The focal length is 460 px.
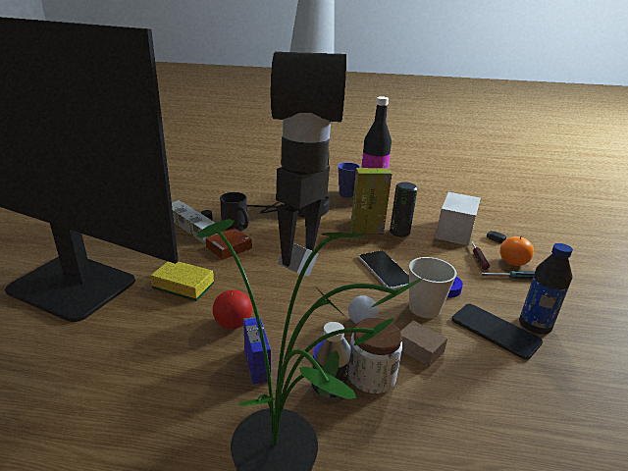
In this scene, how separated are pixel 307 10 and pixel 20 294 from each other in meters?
0.773

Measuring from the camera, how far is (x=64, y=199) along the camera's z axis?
81.9cm

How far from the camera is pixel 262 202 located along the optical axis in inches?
52.82

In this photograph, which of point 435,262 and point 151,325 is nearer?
point 151,325

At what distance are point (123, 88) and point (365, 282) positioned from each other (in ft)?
2.022

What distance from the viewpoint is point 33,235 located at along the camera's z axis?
3.667 ft

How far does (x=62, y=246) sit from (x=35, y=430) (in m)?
0.385

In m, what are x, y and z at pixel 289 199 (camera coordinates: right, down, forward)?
(-0.036, -0.054, 0.689)

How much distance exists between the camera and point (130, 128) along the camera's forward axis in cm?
67.7

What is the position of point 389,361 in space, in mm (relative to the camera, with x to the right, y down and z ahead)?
(113, 191, 702)

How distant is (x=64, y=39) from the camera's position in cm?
65.5

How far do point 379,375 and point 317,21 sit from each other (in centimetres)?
56.5

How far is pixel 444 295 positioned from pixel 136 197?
58.3 centimetres

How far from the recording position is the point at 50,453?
611 mm

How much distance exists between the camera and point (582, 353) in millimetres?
849

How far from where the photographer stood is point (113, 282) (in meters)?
0.946

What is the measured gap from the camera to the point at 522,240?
1.073 m

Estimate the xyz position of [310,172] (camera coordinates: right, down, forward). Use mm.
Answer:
(-5, -92, 669)

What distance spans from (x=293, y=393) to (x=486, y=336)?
14.99 inches
